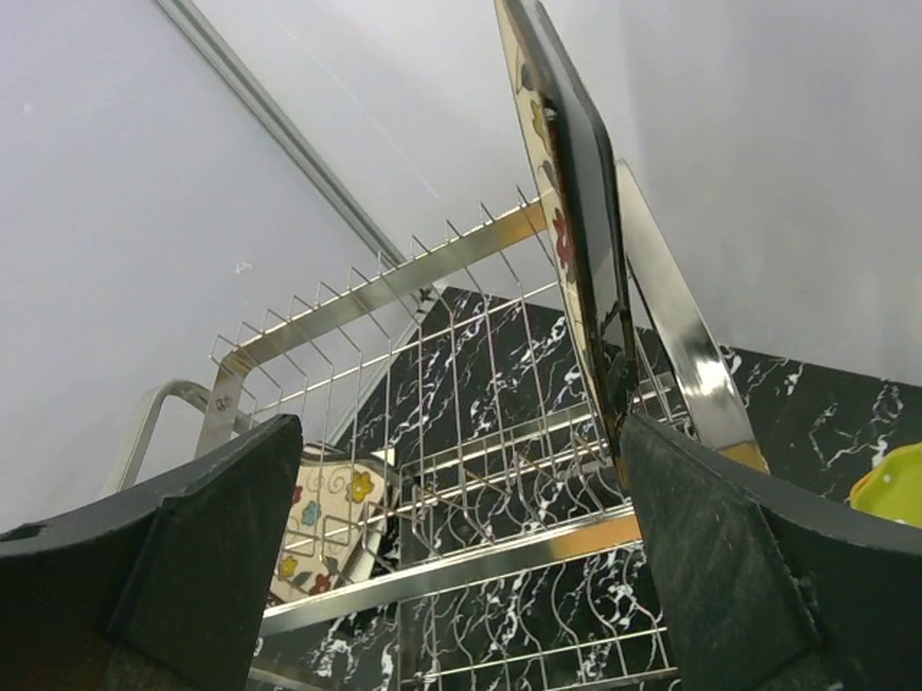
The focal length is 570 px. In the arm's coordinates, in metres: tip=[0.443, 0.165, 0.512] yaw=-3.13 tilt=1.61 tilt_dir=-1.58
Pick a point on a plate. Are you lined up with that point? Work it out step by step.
Plate: pixel (565, 216)
Spot straight below the gripper: below the picture
Offset right in the picture: about 0.041 m
Offset up in the picture: about 0.053 m
Picture right, in the arm's axes = (cos(yaw), sin(yaw)) = (cos(-3.13), sin(-3.13)) = (-1.000, -0.012)
Picture up, in the arm's axes = (-sin(yaw), cos(yaw)) = (0.012, -1.000)
Move = offset right * picture right + offset up * picture up = 0.041 * (-1.000, -0.012) + 0.053 * (0.012, -1.000) = (-0.040, -0.053) m
Goal = tip + move = (0.443, 0.165) + (-0.040, -0.053) = (0.403, 0.112) m
Distance to move = sqrt((-0.040)^2 + (-0.053)^2) = 0.066 m
Lined up (within 0.02 m)? 0.066 >= 0.02, so no
